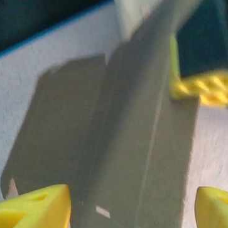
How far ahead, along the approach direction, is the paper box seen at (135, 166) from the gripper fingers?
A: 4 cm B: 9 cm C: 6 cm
C

